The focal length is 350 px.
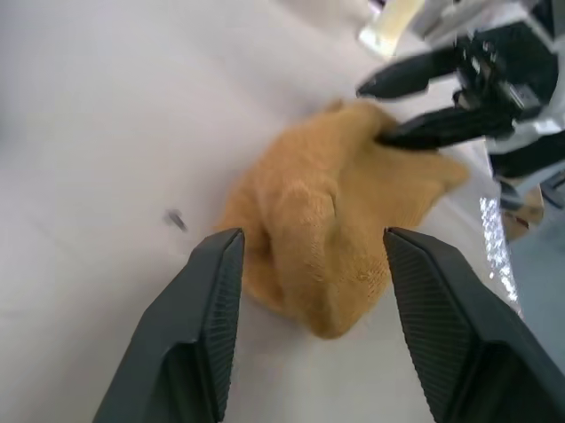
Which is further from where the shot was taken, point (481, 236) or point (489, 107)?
point (481, 236)

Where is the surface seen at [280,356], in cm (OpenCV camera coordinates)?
(-0.1, 4.6, 10.9)

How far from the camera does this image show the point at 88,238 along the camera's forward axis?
10.7 centimetres

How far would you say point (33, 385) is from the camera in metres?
0.079

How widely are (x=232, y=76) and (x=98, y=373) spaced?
0.170 metres

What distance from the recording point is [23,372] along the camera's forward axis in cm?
8.0

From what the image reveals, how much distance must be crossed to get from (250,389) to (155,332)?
5.1 cm

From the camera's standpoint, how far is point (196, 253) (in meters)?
0.085

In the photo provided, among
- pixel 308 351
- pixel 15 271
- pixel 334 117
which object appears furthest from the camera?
pixel 334 117

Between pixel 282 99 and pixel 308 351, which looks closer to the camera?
pixel 308 351

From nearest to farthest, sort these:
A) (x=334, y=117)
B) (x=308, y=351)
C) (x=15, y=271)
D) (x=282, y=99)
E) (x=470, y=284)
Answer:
(x=470, y=284) < (x=15, y=271) < (x=308, y=351) < (x=334, y=117) < (x=282, y=99)

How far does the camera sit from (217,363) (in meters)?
0.067

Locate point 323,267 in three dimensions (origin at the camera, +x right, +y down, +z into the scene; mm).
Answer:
(13, 18, 111)

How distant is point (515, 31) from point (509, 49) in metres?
0.012

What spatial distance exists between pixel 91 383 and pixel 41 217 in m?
0.052

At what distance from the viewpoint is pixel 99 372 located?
0.085m

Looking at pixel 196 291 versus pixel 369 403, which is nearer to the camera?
pixel 196 291

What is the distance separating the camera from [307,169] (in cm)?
12.4

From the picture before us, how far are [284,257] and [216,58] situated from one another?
149 mm

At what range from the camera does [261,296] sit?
0.114 m

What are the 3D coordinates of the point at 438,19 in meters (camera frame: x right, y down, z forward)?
(0.384, -0.476, 0.859)

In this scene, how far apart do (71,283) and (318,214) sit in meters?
0.073

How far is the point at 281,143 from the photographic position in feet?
0.457
